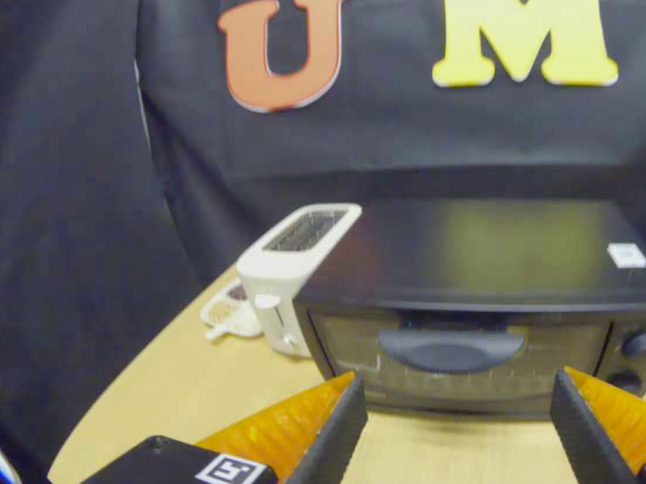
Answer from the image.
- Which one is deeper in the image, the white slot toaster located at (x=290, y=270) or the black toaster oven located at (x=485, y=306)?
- Checking the black toaster oven located at (x=485, y=306) against the white slot toaster located at (x=290, y=270), the farther from the camera turns out to be the white slot toaster.
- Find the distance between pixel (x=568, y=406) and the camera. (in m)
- In camera coordinates, pixel (x=568, y=406) has a depth of 0.101 m.
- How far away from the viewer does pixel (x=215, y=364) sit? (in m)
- In this image, the depth of pixel (x=215, y=364) is roughly 0.512 m.
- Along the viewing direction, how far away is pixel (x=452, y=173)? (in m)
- The camera sees pixel (x=452, y=173) at a depth of 0.694 m.
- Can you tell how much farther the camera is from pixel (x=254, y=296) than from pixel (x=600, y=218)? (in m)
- The depth gap between pixel (x=600, y=218) and the farther pixel (x=254, y=296) is 0.130 m.
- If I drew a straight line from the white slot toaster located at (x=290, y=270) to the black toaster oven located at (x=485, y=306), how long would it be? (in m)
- distance from the white slot toaster located at (x=290, y=270) to the black toaster oven located at (x=485, y=306) is roughly 0.233 m
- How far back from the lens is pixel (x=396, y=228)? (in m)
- From where the picture was taken, pixel (x=396, y=228) is about 0.416 m away.
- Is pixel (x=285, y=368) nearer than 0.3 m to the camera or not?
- no
